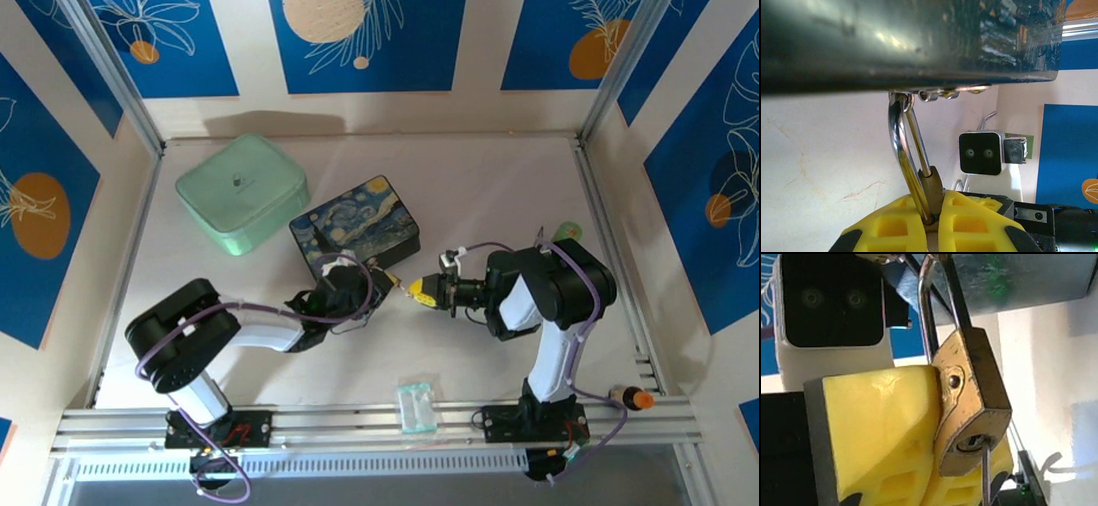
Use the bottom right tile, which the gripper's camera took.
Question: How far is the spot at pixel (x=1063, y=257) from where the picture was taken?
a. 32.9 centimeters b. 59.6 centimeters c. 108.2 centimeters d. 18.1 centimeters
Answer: d.

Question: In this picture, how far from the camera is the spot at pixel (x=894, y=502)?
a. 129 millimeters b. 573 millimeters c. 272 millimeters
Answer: a.

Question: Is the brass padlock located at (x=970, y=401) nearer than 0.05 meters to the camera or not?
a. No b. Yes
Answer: a.

